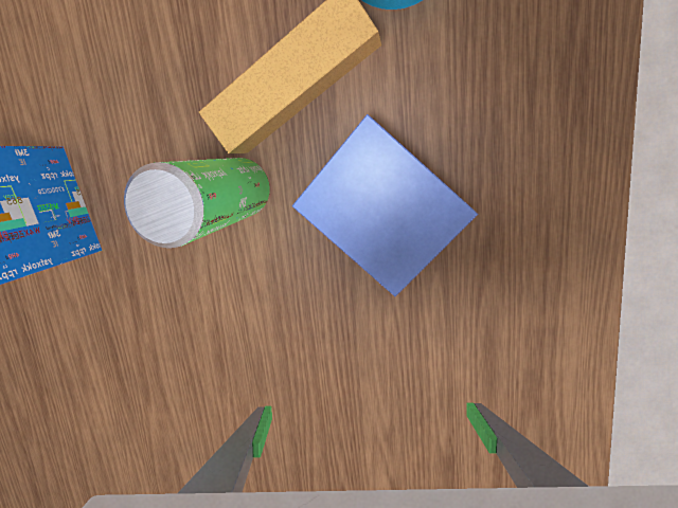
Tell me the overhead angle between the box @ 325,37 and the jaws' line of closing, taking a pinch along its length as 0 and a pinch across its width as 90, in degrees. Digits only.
35

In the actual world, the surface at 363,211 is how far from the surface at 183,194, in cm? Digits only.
13.5

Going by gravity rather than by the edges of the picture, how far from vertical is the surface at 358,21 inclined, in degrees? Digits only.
90

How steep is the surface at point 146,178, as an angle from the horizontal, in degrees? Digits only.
1

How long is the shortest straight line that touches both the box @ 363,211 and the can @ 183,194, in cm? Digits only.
3.2

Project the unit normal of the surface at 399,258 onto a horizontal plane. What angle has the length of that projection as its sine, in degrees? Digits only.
0

